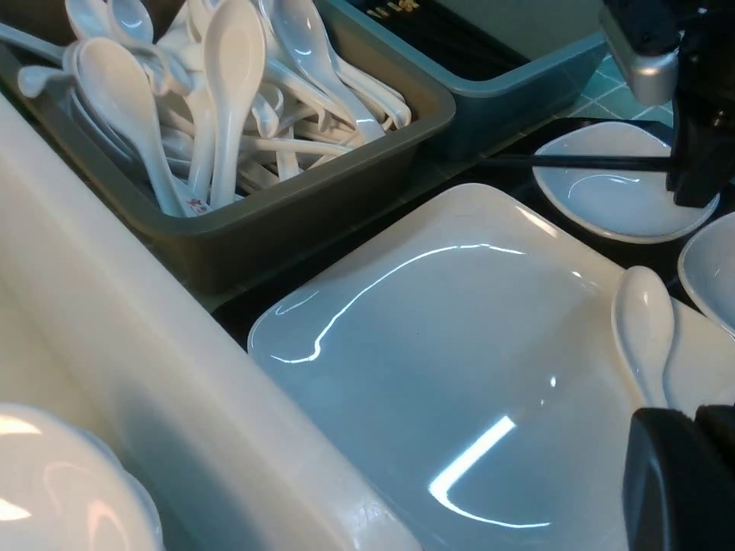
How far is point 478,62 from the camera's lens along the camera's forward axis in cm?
65.7

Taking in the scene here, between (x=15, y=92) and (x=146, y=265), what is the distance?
0.814 feet

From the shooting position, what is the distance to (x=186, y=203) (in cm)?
42.5

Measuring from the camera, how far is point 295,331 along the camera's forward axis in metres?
0.425

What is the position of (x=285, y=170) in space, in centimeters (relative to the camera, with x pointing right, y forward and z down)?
(-5.5, 47.0, -7.1)

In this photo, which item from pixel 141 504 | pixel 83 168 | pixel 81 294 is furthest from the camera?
pixel 83 168

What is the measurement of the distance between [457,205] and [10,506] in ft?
1.138

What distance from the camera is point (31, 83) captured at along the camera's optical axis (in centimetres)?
44.0

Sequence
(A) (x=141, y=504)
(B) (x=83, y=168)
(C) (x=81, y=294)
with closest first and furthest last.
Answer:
(A) (x=141, y=504), (C) (x=81, y=294), (B) (x=83, y=168)

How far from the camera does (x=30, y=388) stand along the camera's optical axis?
406mm

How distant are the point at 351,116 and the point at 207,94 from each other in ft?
0.309

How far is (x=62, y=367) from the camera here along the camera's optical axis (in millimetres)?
416

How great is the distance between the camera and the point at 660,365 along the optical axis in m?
0.419

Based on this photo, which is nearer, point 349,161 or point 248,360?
point 248,360

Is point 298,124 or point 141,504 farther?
point 298,124

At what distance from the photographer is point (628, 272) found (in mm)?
449

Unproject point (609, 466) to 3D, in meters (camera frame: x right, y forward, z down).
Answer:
(0.137, 0.383, 0.108)

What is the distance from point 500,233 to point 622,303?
100 millimetres

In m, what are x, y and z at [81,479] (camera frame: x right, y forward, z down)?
(-0.097, 0.242, 0.069)

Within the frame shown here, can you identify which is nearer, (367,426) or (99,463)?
(99,463)

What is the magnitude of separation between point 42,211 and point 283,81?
220 mm

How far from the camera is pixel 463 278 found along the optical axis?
0.470 metres

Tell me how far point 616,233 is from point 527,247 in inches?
2.65
